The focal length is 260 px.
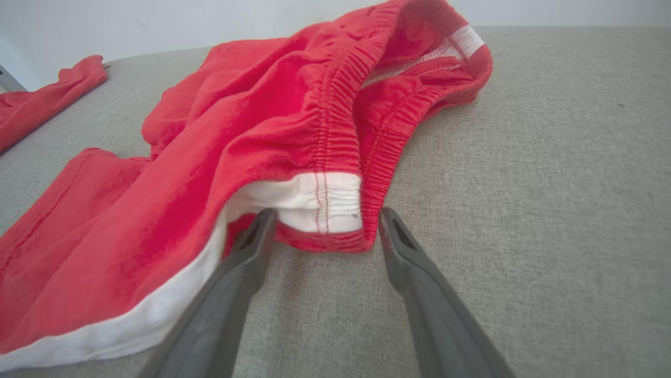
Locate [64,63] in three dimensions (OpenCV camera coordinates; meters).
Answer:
(-0.776, -0.356, 0.696)

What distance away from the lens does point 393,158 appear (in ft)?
0.444

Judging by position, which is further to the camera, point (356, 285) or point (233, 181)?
point (356, 285)

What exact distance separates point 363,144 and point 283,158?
2.21 inches

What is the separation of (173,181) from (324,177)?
59mm

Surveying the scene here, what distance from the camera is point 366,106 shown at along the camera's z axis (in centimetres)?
14.0

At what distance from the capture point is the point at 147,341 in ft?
0.326

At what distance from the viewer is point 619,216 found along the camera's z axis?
11.2 cm

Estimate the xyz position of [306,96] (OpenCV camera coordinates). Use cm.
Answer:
(-1.1, -3.6, 10.1)

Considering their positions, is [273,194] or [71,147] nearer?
[273,194]

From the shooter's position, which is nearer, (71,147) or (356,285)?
(356,285)

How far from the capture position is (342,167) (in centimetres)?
9.8

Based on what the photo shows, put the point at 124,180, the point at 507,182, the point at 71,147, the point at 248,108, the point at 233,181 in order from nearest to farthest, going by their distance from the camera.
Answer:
the point at 233,181, the point at 248,108, the point at 507,182, the point at 124,180, the point at 71,147

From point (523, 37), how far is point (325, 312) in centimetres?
28.9

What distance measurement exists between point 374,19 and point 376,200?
100 millimetres

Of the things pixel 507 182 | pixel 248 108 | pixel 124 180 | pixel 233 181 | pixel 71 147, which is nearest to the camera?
pixel 233 181

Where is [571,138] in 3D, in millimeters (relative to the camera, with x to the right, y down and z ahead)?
(135, -28, 141)

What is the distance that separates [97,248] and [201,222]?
5.5 cm

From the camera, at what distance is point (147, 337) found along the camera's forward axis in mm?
98

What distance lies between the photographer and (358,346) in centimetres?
10.4

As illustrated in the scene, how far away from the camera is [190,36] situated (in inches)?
21.46

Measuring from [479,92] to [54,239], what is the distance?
300 mm

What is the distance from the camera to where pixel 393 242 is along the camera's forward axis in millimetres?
87
